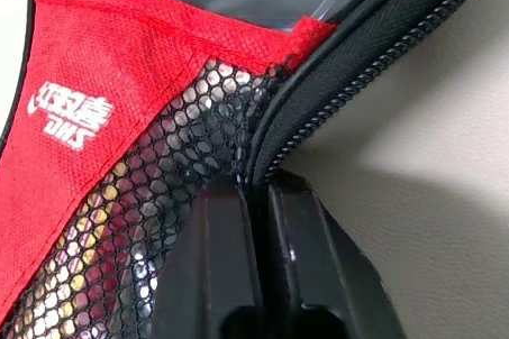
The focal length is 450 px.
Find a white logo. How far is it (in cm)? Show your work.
Location: (78, 116)
Edge pixels: (53, 136), (78, 92)
Size in the image = √((78 - 53)² + (136 - 92)²) = 51 px
True size ≈ 1.4 cm
Depth = focal length · true size / size in the image = 450 · 1.4 / 51 = 12.4 cm
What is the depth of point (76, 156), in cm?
11.4
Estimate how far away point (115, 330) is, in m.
0.095
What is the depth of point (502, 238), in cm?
8.5
